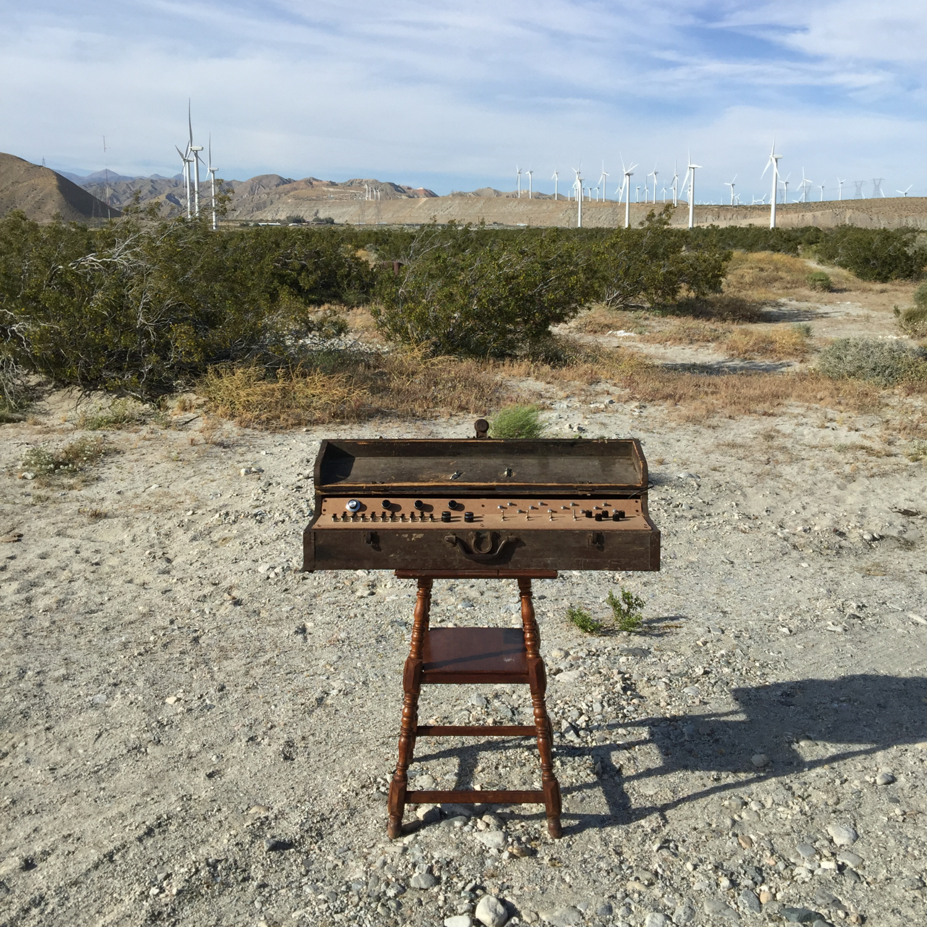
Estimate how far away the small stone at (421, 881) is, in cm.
285.5
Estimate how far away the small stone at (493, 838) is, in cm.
305.7
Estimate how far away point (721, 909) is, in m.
2.739
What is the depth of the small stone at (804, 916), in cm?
268.9
